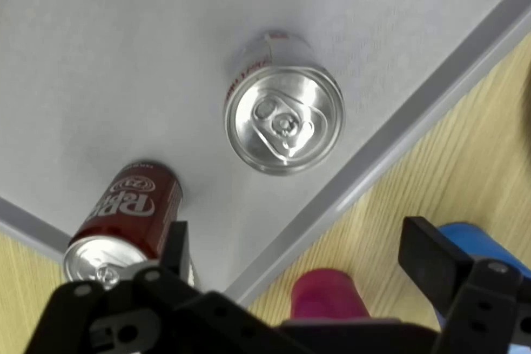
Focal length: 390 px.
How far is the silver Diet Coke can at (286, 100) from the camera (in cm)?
16.9
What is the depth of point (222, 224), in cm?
33.1
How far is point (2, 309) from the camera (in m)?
0.402
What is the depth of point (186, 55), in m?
0.269
